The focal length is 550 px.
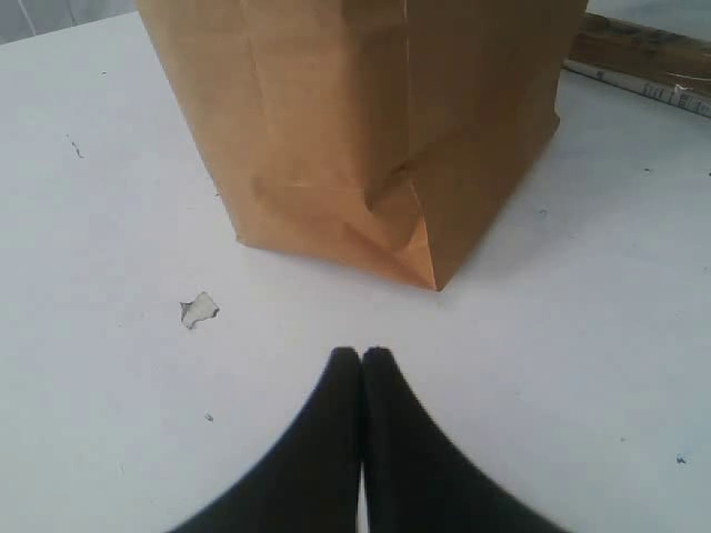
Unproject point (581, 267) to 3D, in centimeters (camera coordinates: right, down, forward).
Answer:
(11.7, 1.3, 28.2)

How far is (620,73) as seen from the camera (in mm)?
405

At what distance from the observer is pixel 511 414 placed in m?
0.220

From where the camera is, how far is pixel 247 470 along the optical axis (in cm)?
20.7

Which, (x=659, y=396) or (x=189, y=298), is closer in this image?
(x=659, y=396)

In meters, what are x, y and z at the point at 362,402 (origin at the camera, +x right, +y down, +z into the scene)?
(0.002, 0.027, 0.091)

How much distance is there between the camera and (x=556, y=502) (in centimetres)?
19.4

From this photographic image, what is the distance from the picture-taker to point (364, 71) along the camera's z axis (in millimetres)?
186

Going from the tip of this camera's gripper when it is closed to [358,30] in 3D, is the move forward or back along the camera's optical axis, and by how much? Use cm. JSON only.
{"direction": "forward", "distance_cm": 5.7}

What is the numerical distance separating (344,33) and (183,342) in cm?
15.9

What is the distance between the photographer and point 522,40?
9.50 inches

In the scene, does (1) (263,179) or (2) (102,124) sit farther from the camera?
(2) (102,124)

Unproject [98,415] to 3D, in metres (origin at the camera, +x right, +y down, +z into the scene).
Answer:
(-0.107, 0.073, 0.231)

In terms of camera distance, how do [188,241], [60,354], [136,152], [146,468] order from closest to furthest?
[146,468]
[60,354]
[188,241]
[136,152]

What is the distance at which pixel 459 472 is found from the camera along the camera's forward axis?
0.072 metres

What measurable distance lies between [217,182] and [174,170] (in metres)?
0.120

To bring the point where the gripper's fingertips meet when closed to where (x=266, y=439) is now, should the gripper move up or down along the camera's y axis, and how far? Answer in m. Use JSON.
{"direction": "down", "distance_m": 0.046}

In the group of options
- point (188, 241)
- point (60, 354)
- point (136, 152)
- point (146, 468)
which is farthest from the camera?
point (136, 152)

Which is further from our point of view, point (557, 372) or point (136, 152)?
point (136, 152)

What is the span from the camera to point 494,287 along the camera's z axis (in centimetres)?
27.4

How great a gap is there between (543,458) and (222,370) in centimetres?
13.6

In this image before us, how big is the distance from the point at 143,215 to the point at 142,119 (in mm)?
132

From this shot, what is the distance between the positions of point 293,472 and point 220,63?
0.177 m

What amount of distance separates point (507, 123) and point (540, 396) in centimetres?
13.2

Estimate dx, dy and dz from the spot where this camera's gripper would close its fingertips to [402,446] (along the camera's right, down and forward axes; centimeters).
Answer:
(0.5, -0.3, -4.2)

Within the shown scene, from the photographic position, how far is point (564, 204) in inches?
12.70

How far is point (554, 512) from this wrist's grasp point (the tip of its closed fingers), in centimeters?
11.6
